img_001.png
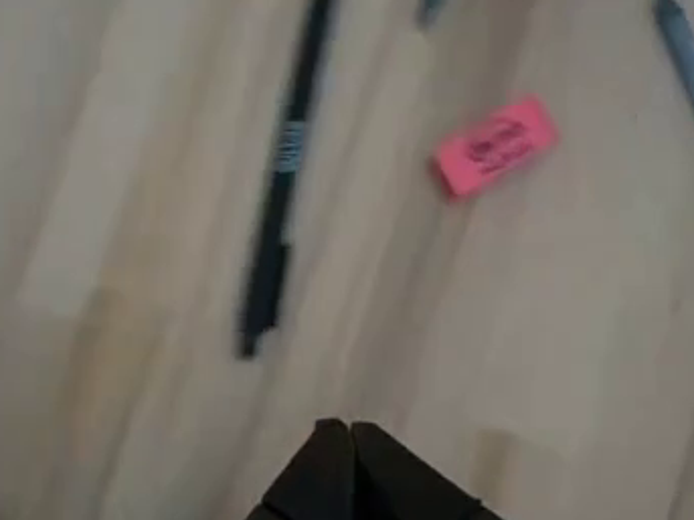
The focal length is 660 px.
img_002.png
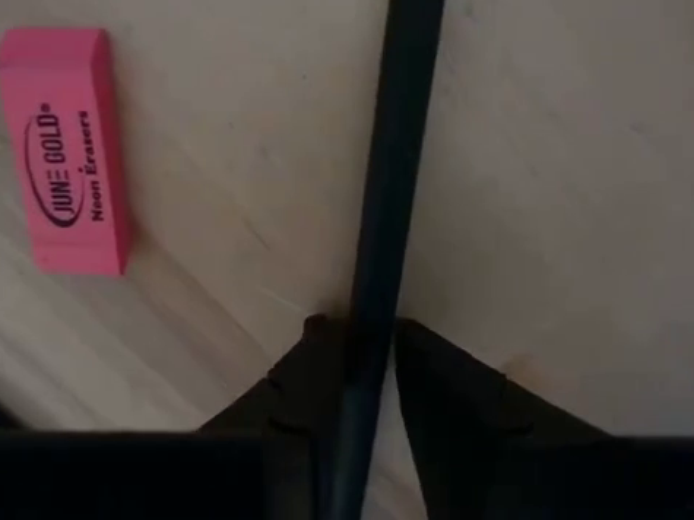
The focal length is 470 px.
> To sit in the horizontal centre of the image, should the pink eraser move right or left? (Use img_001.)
left
